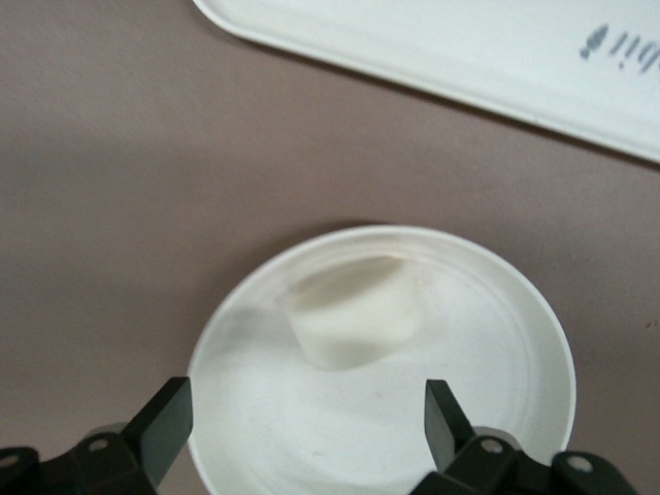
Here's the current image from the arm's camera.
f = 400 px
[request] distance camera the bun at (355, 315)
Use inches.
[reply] 8.2 inches
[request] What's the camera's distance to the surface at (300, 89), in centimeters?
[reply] 18.8 centimeters
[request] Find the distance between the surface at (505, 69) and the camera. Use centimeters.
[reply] 18.6 centimeters
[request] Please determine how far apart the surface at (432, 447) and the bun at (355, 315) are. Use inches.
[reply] 3.2 inches
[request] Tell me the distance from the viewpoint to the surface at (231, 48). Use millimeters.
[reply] 184 millimeters
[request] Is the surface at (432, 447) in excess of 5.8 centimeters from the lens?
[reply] yes
